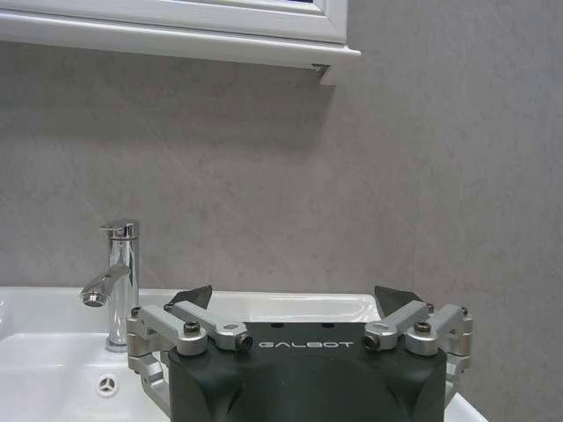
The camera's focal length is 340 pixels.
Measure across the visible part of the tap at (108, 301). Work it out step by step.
Actual size ≈ 18.7 cm
Edges: (108, 349), (110, 222)
Size in pixels = √((110 − 108)² + (349 − 222)²) = 127 px
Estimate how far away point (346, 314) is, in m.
0.57
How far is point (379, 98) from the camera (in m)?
0.59
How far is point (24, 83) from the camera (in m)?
0.53
